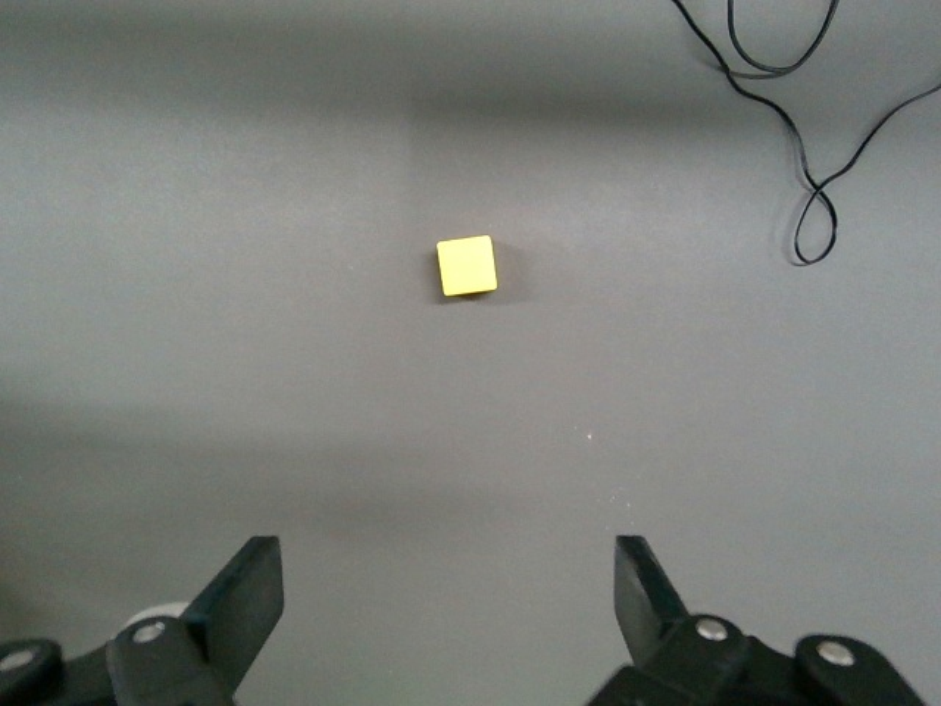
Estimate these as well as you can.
Question: Let me know the depth of the yellow block.
Answer: Estimated at 530 millimetres.

Question: Tell me if the yellow block is wider than 70 millimetres. True or false?
Answer: false

